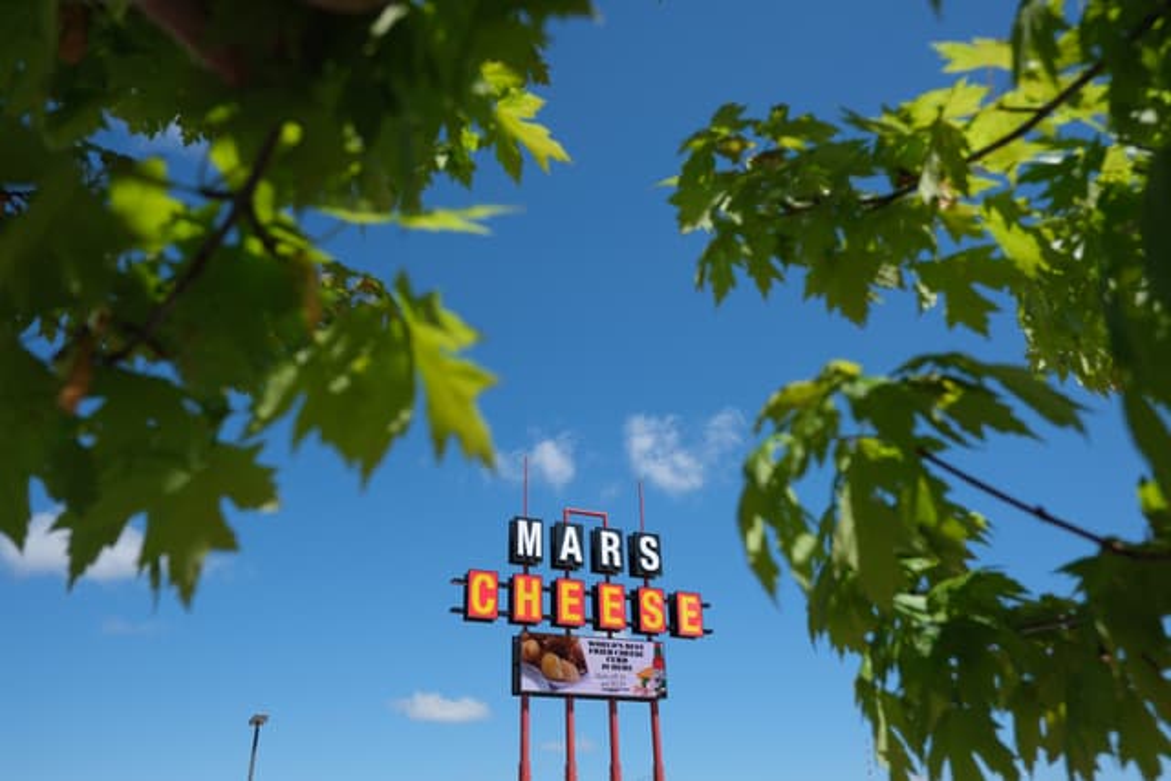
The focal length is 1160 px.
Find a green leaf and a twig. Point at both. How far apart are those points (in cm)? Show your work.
Green leaf: at (447, 374), depth ~ 65.8 cm
Twig: at (1047, 514), depth ~ 80.0 cm
Offset across the image ~ 40.8 cm
Depth offset = 80.0 - 65.8 = 14.2 cm
Total distance = sqrt(offset across the image**2 + depth offset**2) = sqrt(40.8**2 + 14.2**2) = 43.2 cm
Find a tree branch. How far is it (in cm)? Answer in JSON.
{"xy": [204, 251], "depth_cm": 67.1}
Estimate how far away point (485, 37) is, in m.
0.649
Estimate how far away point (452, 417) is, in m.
0.655
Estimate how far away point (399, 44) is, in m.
0.670
